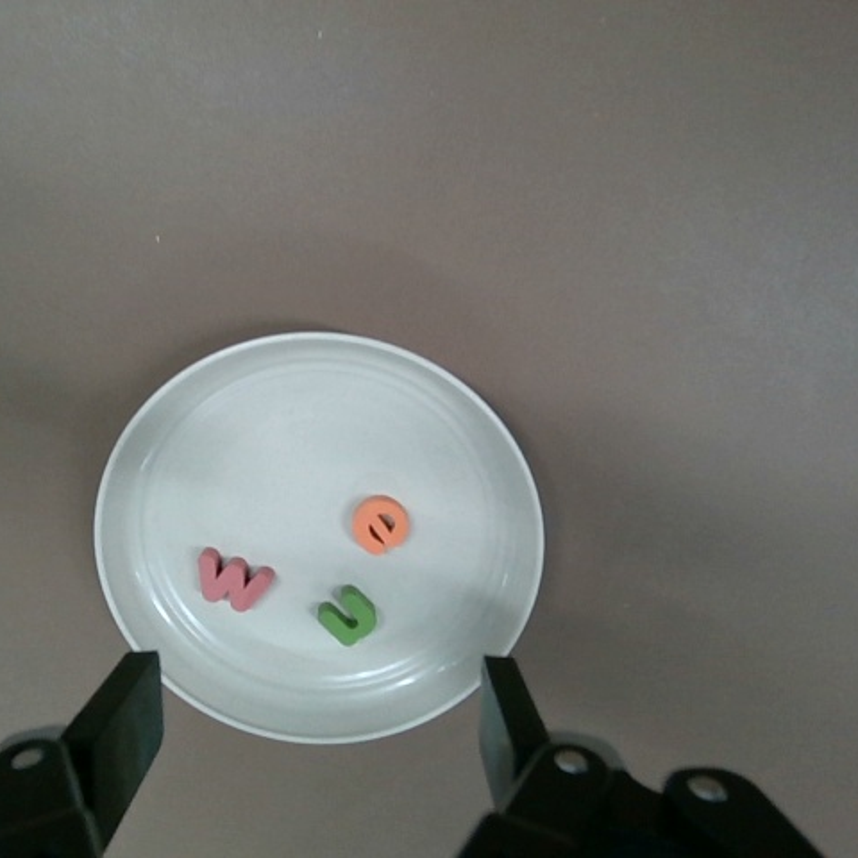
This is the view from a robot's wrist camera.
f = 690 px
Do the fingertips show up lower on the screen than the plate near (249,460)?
yes

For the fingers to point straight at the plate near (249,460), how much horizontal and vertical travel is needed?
left: 4.3 centimetres, up: 2.9 centimetres

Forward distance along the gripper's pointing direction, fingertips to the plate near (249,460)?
15.7 centimetres

